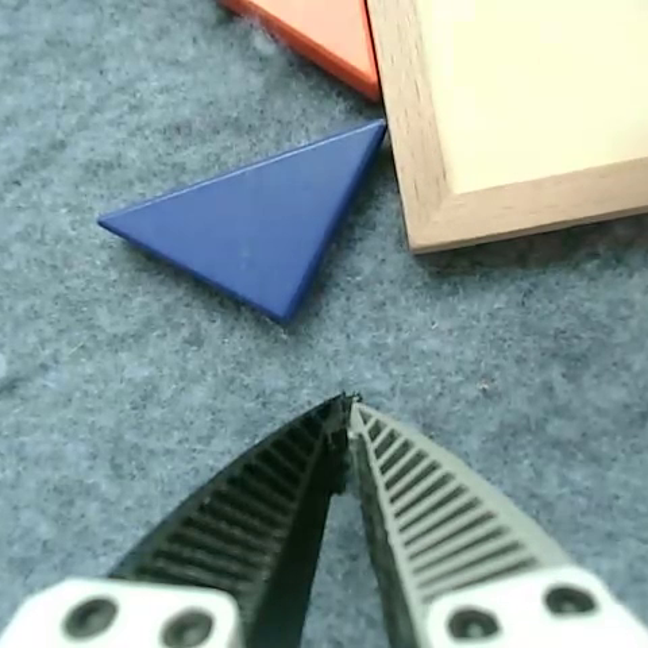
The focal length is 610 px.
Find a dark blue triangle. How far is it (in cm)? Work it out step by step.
Location: (251, 228)
Edge pixels: (240, 169), (291, 316)
Apparent span = √((291 − 240)² + (316 − 169)²) = 156 px
Actual span ≈ 3.3 cm
Distance from the camera = focal length × actual span / apparent span = 610 × 3.3 / 156 = 12.9 cm
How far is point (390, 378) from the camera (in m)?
0.134
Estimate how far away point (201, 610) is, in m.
0.072
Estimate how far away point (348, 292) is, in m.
0.136
